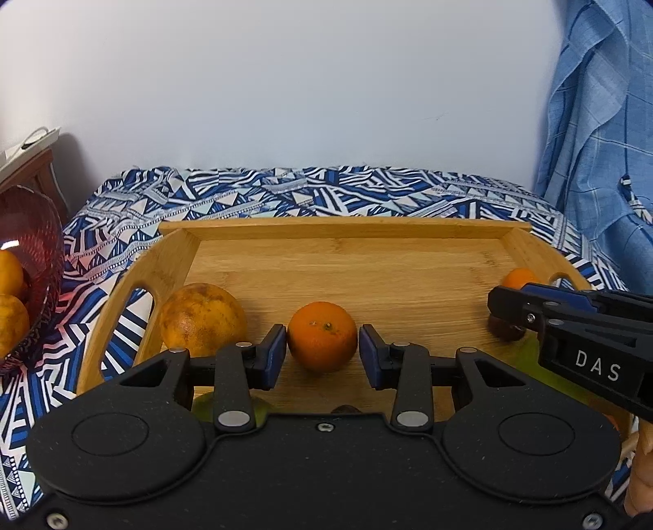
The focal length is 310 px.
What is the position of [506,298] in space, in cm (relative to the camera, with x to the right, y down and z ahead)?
(10.6, 2.5, 15.3)

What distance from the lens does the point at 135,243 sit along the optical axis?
11.16 inches

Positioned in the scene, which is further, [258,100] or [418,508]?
[258,100]

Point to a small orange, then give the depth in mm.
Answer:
(323,336), 137 mm

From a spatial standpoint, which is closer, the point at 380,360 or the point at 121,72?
the point at 380,360

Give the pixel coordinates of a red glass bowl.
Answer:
[35,245]

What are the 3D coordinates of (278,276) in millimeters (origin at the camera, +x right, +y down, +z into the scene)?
(-36, 16, 237)

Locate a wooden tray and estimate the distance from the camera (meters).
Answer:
[367,232], 0.272 meters

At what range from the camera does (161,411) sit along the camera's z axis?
0.06 meters

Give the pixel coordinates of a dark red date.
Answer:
[506,329]

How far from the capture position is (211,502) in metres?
0.04

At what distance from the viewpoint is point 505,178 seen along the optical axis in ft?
1.76

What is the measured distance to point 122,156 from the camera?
455 millimetres

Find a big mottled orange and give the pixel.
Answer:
[202, 316]

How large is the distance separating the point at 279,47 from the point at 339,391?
44.9 cm

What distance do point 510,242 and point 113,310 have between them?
0.35 meters

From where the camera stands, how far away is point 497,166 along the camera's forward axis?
518 mm

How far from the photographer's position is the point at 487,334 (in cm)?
19.2

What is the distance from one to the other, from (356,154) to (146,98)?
37.7cm

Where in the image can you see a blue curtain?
(600, 122)

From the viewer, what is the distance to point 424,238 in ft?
0.91

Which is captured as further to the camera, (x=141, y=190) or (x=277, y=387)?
(x=141, y=190)

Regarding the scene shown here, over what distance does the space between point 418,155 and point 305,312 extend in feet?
1.46
